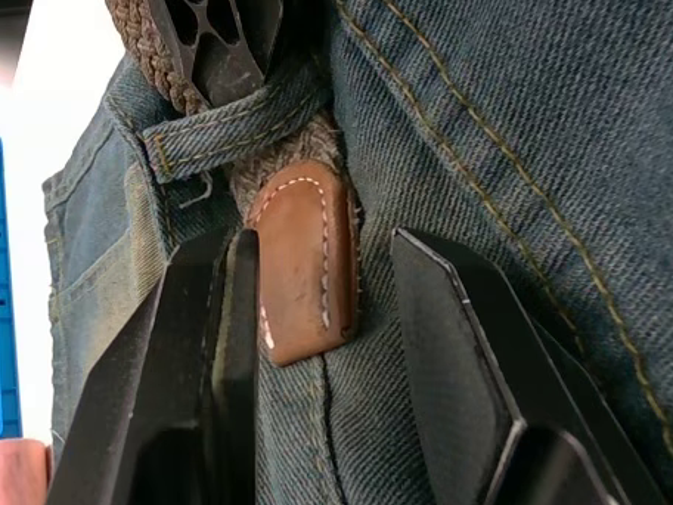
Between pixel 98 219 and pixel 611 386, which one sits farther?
pixel 98 219

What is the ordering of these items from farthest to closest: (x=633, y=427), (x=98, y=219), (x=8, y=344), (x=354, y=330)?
1. (x=8, y=344)
2. (x=98, y=219)
3. (x=354, y=330)
4. (x=633, y=427)

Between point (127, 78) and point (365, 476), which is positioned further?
point (127, 78)

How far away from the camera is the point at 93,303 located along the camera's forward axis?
22.1 cm

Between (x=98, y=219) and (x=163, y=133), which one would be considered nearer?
(x=163, y=133)

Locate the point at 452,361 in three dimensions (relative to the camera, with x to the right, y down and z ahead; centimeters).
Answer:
(1.4, 1.3, 7.2)

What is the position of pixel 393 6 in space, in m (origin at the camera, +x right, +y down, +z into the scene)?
(0.010, -0.042, 0.099)

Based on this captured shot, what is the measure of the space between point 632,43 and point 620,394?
4.3 cm

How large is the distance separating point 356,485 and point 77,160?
21.2 centimetres

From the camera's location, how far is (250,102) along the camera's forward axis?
112mm

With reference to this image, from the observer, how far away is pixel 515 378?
0.062 meters

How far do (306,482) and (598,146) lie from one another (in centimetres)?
6.5

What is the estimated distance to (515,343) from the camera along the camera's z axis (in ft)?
0.218

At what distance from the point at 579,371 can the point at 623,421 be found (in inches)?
0.47

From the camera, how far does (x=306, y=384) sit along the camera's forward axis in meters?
0.109

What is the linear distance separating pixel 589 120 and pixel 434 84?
2.6 cm

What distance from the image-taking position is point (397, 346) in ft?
0.324

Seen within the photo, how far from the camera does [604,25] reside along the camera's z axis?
0.074 m

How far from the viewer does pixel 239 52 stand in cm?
10.6

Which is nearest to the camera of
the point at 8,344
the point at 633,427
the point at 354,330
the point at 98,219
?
the point at 633,427

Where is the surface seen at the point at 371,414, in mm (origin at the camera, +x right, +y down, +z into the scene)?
(6, 27, 97)

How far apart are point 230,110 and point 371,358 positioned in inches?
2.14

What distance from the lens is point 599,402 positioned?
0.064 metres
